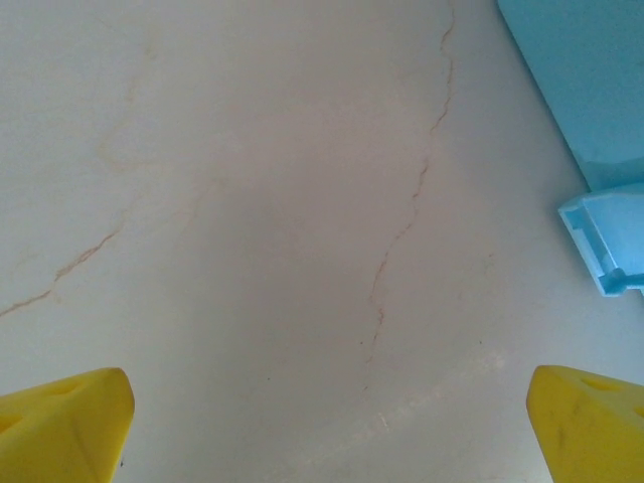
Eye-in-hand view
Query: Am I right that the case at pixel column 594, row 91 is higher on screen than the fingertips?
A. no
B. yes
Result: B.
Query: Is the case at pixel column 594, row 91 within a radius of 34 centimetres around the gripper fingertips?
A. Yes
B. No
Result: A.
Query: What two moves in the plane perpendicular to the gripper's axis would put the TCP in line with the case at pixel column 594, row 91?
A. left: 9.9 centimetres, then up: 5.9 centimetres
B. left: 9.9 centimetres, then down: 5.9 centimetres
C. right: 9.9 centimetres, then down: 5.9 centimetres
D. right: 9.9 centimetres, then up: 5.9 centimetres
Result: D.
